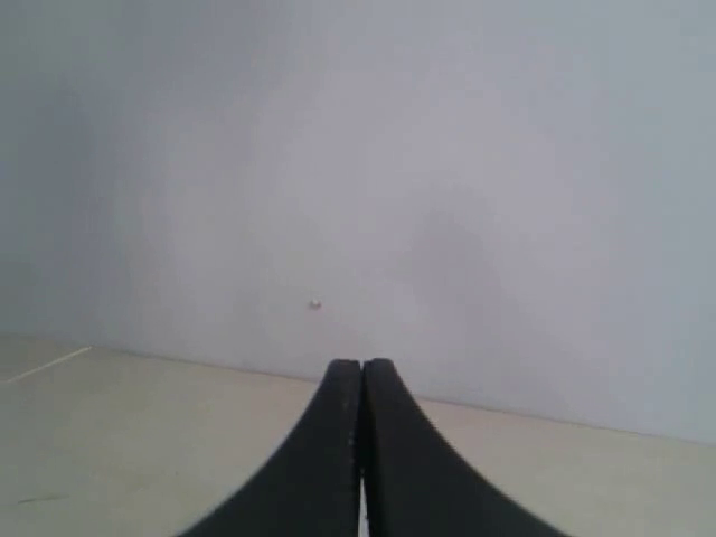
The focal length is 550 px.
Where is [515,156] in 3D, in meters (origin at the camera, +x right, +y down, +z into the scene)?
(0.179, -0.103, 0.624)

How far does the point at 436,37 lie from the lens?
24.81 inches

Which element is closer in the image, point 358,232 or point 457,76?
point 457,76

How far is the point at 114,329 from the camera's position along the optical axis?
1017 mm

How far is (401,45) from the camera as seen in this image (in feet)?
2.135

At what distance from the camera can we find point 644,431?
0.637 metres

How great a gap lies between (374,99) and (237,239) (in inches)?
12.21

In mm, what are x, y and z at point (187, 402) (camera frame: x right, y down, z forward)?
(-241, 222, 795)

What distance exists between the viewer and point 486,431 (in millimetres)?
669

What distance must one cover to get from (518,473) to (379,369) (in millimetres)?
542

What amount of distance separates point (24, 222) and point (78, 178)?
0.201m

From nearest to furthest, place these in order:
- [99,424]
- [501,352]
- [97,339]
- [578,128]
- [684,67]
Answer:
[684,67], [578,128], [501,352], [99,424], [97,339]

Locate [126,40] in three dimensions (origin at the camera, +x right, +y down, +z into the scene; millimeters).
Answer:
(-344, -311, 837)

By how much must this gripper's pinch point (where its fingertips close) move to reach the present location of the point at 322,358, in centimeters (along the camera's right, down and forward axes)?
(-5.1, 13.3, 70.6)

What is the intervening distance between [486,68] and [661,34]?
169mm

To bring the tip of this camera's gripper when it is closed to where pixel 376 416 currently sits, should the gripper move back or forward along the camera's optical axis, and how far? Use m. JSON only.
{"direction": "back", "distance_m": 0.028}

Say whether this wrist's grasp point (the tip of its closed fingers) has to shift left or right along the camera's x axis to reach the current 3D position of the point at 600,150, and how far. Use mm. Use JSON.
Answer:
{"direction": "right", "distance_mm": 255}

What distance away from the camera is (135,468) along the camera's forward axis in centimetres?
63.9

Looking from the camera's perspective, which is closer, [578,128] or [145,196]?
[578,128]

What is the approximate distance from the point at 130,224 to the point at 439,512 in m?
0.953

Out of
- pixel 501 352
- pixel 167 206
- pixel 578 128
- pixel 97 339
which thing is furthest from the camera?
pixel 97 339

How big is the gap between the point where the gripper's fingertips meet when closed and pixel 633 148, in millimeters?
547

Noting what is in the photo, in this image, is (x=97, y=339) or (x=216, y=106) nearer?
(x=216, y=106)

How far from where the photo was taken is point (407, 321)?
2.438ft

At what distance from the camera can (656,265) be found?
0.588 meters

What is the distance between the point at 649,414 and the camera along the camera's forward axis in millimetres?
631

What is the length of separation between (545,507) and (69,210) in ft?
2.918
